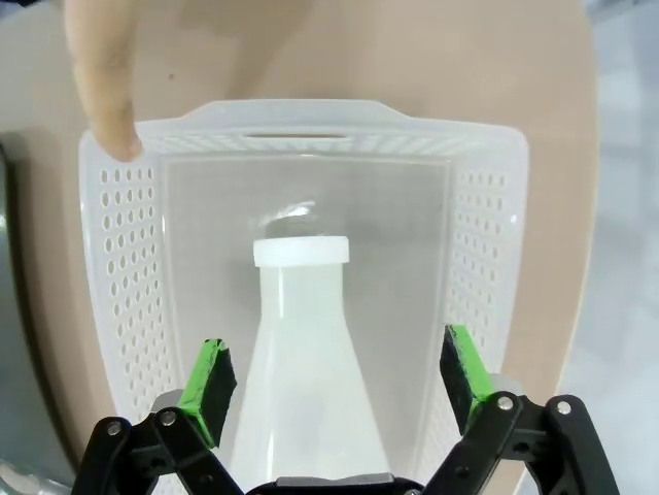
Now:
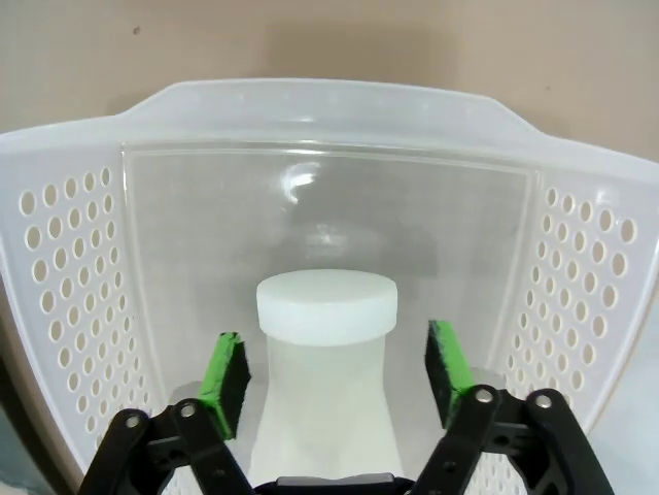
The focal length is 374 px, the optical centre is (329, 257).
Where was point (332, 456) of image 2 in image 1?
[305, 363]
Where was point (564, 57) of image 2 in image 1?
[473, 79]
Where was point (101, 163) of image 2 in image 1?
[147, 163]
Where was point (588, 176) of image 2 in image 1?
[482, 156]
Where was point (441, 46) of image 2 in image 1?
[378, 82]
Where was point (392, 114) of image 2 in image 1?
[325, 116]
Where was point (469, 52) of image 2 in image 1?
[398, 83]
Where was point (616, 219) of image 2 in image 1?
[498, 178]
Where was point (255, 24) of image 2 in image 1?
[253, 72]
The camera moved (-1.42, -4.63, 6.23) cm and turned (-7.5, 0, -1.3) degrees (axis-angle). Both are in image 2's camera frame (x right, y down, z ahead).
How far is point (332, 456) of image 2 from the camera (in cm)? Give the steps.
Match in image 1: (305, 363)
Lens distortion: too large to triangulate
Depth ≈ 12.8 cm
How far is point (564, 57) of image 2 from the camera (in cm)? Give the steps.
Match in image 1: (473, 79)
Lens distortion: too large to triangulate
Depth ≈ 13.3 cm
